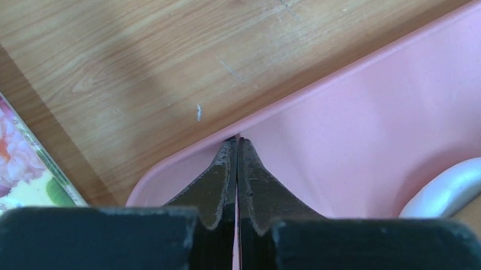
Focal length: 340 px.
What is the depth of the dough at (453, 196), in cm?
15.7
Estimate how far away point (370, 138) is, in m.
0.16
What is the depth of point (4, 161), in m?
0.14
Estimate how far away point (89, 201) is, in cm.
14.9
